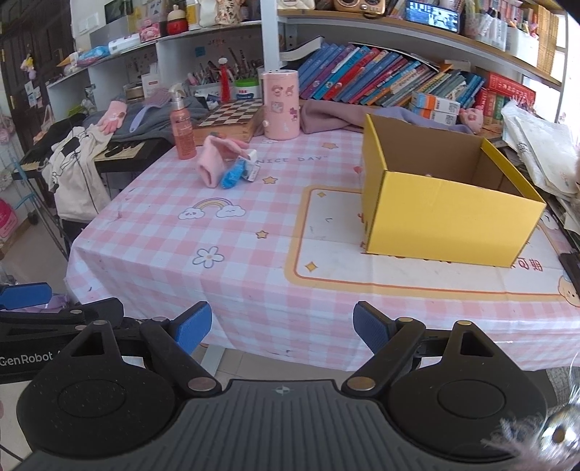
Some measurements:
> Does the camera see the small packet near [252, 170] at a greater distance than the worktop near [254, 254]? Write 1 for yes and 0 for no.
1
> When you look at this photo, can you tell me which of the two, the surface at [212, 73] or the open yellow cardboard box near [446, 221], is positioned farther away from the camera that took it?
surface at [212, 73]
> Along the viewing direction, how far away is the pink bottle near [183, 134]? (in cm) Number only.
51.6
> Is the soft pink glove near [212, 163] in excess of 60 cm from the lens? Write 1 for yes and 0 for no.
0
